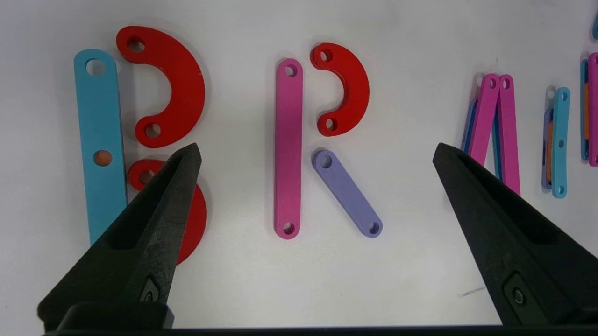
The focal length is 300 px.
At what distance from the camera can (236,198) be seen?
21.2 cm

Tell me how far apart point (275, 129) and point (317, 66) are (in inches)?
2.28

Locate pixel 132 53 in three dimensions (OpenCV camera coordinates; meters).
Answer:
(-0.097, -0.066, 0.177)

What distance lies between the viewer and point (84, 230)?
0.591 ft

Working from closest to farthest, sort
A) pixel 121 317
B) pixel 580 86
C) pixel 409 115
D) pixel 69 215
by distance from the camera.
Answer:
pixel 121 317, pixel 69 215, pixel 409 115, pixel 580 86

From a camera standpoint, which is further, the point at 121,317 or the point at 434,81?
the point at 434,81

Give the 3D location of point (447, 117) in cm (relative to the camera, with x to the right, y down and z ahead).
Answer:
(14.0, -4.4, 27.7)

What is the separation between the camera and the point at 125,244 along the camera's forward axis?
7.6 cm

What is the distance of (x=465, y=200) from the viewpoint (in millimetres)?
100

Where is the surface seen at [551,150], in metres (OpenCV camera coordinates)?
(0.274, -0.016, 0.320)

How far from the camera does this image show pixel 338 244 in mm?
244

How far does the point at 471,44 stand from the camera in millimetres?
282

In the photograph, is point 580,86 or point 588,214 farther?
point 588,214

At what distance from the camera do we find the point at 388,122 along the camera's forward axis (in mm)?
254

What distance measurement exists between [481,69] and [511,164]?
0.320 ft

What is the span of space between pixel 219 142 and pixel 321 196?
0.287 feet

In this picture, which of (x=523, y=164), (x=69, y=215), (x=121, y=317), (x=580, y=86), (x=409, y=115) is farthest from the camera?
(x=580, y=86)

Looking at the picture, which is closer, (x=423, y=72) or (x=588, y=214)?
(x=423, y=72)

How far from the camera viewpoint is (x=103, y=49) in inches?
7.02

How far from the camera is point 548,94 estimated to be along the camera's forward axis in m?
0.326

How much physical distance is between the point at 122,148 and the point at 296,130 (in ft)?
0.367

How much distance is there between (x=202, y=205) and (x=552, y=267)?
0.176 meters

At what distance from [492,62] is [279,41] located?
21.9 centimetres
